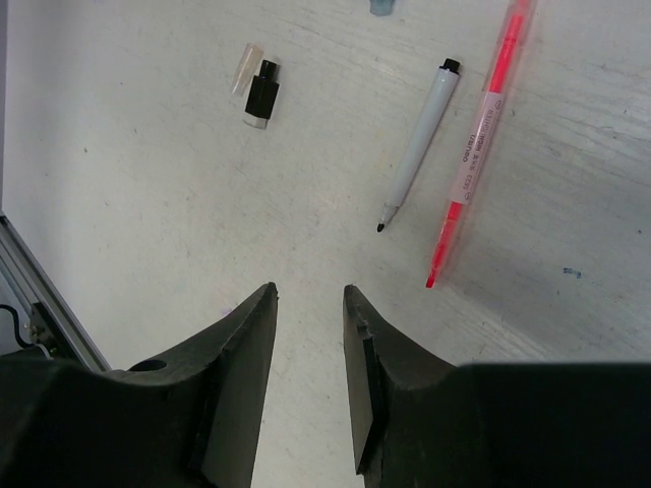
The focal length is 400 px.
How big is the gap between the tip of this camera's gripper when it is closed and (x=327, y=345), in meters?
0.11

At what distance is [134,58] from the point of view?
1.124 ft

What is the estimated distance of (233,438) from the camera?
0.08 metres

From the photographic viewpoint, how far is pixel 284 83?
24.5 cm

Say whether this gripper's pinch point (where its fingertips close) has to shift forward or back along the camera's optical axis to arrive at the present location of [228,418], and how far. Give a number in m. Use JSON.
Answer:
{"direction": "back", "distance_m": 0.071}

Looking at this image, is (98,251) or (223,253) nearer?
(223,253)

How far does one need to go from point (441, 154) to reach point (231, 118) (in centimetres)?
15.6

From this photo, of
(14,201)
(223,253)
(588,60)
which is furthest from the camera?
(14,201)

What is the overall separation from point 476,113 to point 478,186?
3.2 centimetres

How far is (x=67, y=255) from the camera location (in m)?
0.48

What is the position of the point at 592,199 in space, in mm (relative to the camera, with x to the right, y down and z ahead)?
(106, -20, 157)

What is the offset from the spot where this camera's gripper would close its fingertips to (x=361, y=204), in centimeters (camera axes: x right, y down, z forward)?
(2.6, -4.2, 7.2)

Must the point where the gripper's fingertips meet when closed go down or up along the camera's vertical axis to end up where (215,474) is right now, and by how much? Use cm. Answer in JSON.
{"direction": "down", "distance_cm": 2.7}

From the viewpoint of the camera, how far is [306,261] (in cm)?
25.1

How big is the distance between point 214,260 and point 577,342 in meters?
0.24

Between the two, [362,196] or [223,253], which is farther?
[223,253]

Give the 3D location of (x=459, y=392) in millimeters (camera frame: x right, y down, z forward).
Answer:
(12, 13, 37)

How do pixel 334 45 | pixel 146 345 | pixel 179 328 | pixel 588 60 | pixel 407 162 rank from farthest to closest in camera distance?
pixel 146 345
pixel 179 328
pixel 334 45
pixel 407 162
pixel 588 60

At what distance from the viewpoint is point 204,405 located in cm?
6.3

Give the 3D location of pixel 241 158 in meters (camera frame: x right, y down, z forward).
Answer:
(-0.058, -0.064, 0.276)

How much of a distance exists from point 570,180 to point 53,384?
0.18 meters

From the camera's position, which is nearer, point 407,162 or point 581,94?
point 581,94

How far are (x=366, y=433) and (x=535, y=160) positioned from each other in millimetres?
141

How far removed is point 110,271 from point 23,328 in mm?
302

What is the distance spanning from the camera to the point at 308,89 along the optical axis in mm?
234

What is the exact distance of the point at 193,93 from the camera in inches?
11.75

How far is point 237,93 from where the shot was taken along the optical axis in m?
0.27
